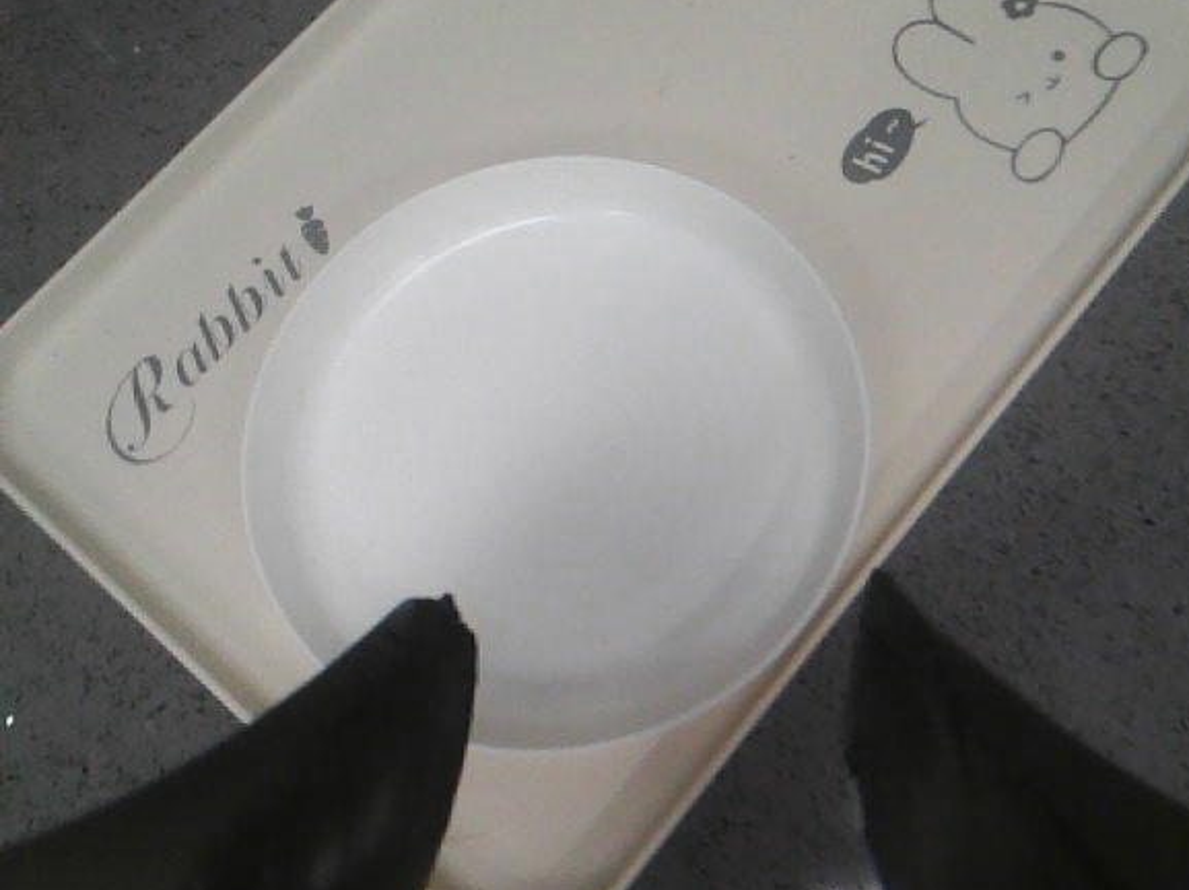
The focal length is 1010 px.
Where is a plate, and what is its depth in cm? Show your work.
Location: (555, 435)
Edge pixels: (297, 306), (825, 590)
Size in pixels = √((825 − 297)² + (590 − 306)²) = 600 px
Physical size ≈ 18.1 cm
Distance from the camera = focal length × physical size / size in pixels = 1010 × 18.1 / 600 = 30.5 cm
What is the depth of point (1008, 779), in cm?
8.0
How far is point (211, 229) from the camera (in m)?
0.345
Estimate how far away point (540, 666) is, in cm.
29.2
